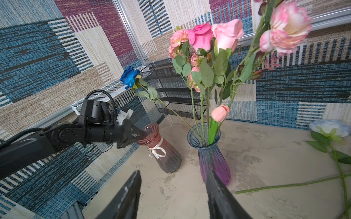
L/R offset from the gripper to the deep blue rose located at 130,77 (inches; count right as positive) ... -5
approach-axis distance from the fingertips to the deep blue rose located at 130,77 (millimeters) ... 319
